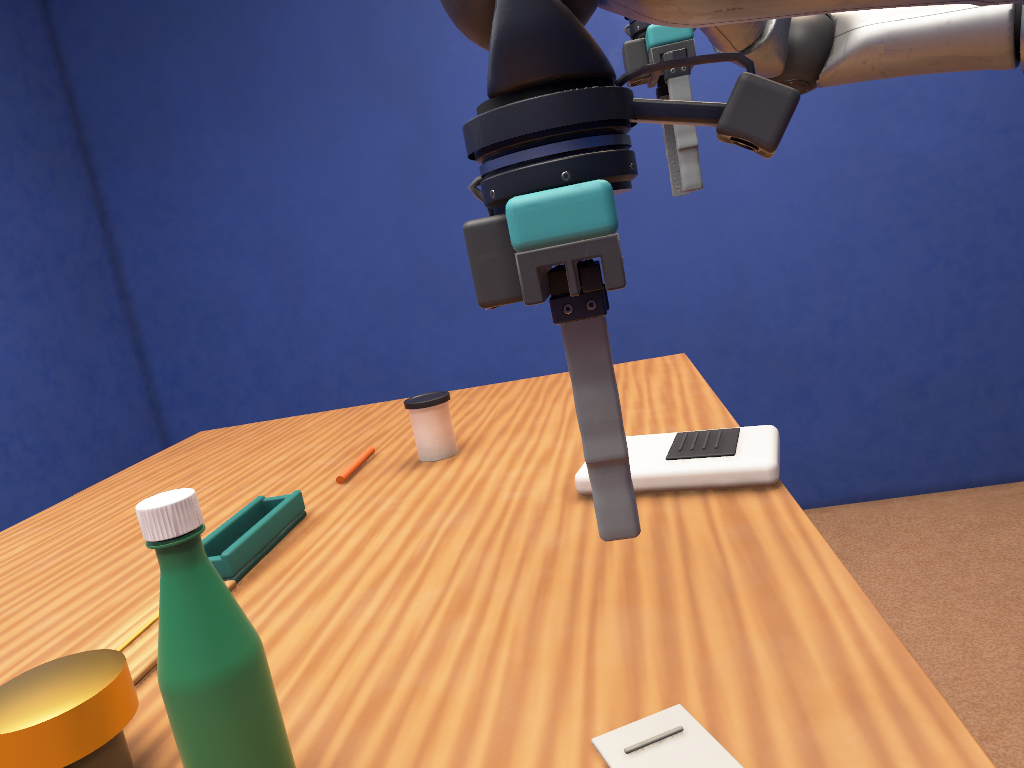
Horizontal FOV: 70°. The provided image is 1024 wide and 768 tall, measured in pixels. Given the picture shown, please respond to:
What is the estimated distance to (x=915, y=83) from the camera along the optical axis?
6.978 ft

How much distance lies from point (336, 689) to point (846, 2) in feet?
1.545

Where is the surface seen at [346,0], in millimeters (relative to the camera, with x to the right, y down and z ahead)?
(-507, -1174, 2253)

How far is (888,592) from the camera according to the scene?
1.839m

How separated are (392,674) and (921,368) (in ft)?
7.399

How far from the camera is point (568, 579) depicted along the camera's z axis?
58.3 cm

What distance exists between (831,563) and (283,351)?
2.225 m

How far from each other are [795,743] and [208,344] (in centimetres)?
248.4

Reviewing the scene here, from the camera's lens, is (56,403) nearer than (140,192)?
Yes

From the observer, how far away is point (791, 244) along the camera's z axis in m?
2.252

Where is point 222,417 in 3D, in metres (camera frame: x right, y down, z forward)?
(-1.013, 0.117, 2.574)

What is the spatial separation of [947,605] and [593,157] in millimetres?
1874

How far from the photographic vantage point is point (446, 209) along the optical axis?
2.346 m

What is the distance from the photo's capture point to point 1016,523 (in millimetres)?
2062

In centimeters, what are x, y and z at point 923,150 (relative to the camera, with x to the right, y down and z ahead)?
(120.8, -68.6, 216.0)

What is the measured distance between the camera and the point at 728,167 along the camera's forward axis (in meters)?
2.228

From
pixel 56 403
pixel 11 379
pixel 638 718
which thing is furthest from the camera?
pixel 56 403

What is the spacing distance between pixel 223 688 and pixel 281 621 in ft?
0.928

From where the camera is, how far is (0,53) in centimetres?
214.8

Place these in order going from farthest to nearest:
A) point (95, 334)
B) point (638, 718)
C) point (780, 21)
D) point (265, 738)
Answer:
1. point (95, 334)
2. point (780, 21)
3. point (638, 718)
4. point (265, 738)

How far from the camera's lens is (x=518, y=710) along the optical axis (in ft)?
1.411

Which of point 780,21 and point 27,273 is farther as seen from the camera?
point 27,273

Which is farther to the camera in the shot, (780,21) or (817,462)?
(817,462)
